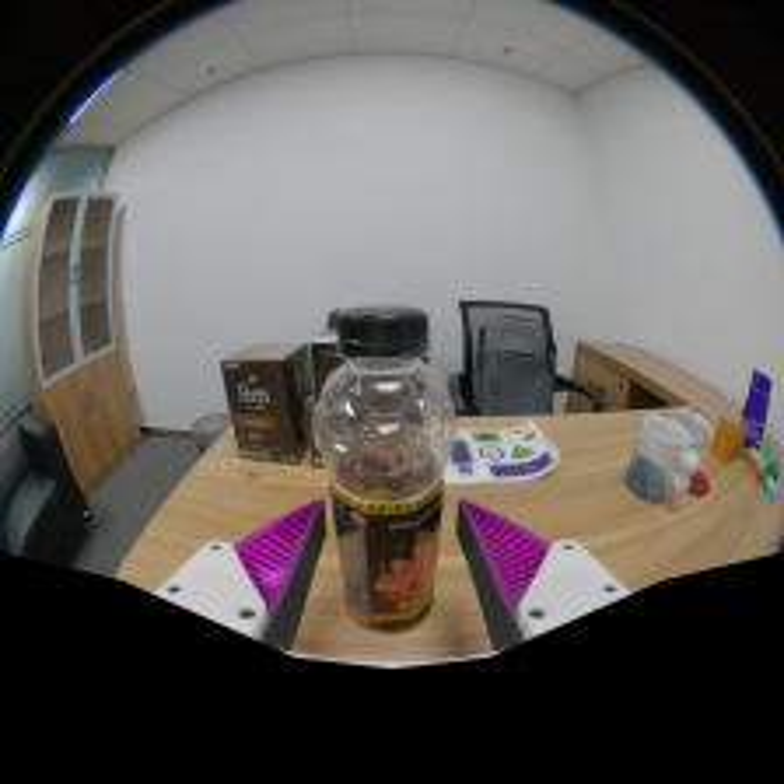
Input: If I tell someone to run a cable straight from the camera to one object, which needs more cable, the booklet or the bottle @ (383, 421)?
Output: the booklet
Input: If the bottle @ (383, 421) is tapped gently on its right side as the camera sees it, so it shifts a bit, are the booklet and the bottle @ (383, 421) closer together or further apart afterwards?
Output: further apart
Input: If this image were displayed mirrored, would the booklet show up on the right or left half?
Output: left
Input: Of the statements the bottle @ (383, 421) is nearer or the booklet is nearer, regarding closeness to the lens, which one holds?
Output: the bottle is nearer
